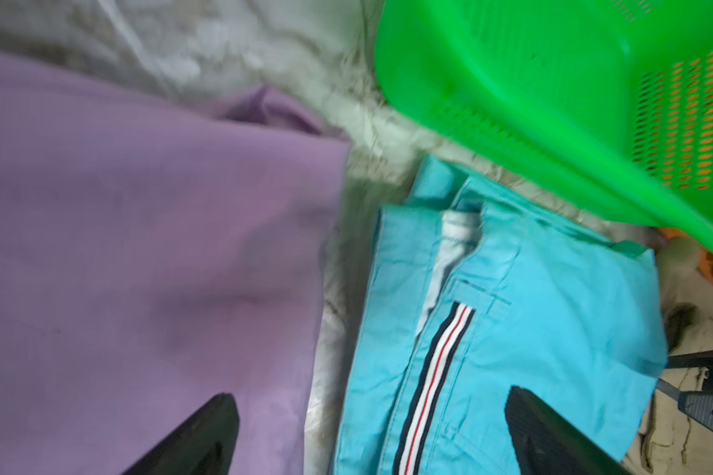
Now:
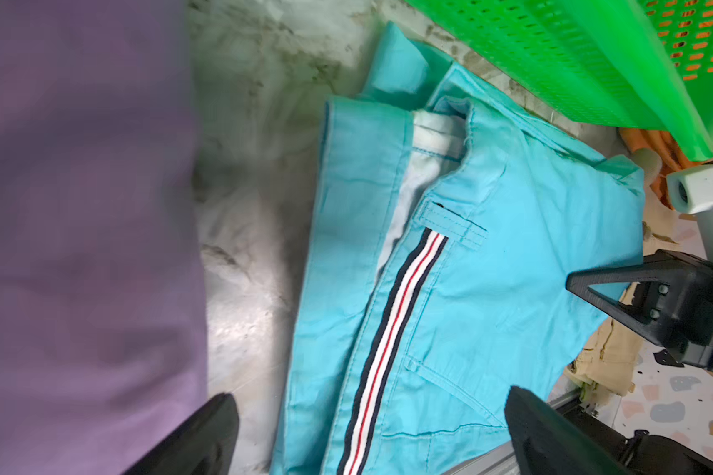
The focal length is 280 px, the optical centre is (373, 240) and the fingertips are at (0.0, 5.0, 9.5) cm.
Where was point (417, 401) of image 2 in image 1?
[455, 472]
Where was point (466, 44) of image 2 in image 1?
[497, 164]
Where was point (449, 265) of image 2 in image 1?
[478, 335]
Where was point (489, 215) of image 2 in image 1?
[510, 290]
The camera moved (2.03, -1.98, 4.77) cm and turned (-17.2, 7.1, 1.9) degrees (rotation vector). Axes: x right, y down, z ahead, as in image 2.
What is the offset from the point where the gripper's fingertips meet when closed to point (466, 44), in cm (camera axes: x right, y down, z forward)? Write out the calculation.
Same point in image 1: (497, 164)
Lens distortion: small, but non-square pixels can throw off triangulation
Depth ≈ 16.9 cm
Right of the camera ≈ 5.6 cm
Down from the camera ≈ -11.1 cm
From the fingertips = (right, down, depth) - fingertips = (5.6, -11.1, 16.9) - (0.0, 5.0, 9.5) = (5.6, -16.1, 7.4) cm
Is that point where the fingertips would close? no
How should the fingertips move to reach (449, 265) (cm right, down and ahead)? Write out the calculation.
Same point in image 1: (478, 335)
Lens distortion: small, but non-square pixels can throw off triangulation
Depth ≈ 16.9 cm
Right of the camera = (x - centre x) × depth / focal length = (449 - 373) × 16.9 / 280 = 4.6 cm
Down from the camera = (y - centre y) × depth / focal length = (265 - 240) × 16.9 / 280 = 1.5 cm
From the fingertips = (right, down, depth) - fingertips = (4.6, 1.5, 16.9) - (0.0, 5.0, 9.5) = (4.6, -3.5, 7.4) cm
Is that point where the fingertips would close? no
